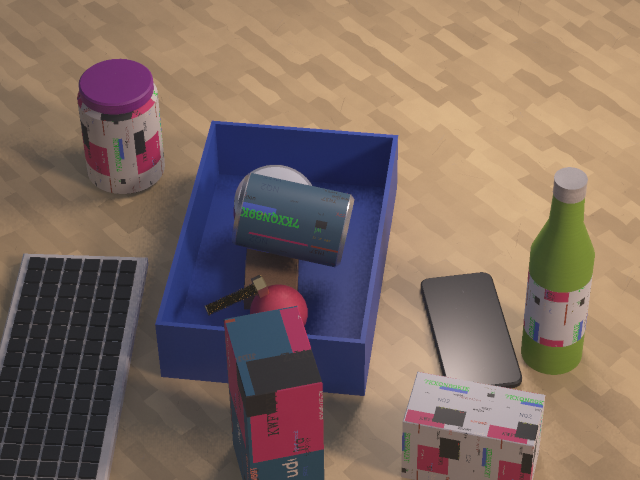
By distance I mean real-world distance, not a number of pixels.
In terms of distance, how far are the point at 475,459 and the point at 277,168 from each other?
0.396 metres

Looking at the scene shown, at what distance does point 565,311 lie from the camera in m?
1.675

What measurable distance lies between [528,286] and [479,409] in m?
0.148

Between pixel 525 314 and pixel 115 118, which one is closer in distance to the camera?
pixel 525 314

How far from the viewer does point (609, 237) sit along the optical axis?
1873 mm

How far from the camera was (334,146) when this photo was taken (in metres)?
1.898

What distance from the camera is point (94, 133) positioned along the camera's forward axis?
1.873 m

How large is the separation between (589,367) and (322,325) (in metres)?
0.267

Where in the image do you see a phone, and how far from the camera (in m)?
(470, 329), 1.771 m

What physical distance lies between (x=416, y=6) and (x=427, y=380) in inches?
26.73

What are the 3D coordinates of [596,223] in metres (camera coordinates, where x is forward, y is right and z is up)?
(1.889, 0.293, 0.017)

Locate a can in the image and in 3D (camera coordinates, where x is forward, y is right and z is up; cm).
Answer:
(292, 219), at (173.1, -2.7, 2.0)

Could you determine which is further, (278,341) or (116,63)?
(116,63)

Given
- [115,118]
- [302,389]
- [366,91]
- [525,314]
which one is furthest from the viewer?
[366,91]

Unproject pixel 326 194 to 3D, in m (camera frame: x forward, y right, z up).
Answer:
(1.748, 0.006, 0.045)

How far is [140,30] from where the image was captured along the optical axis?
2140 millimetres

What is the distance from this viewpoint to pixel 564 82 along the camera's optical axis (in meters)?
2.058

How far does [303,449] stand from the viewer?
5.118 ft

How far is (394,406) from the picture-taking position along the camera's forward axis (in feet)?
5.613
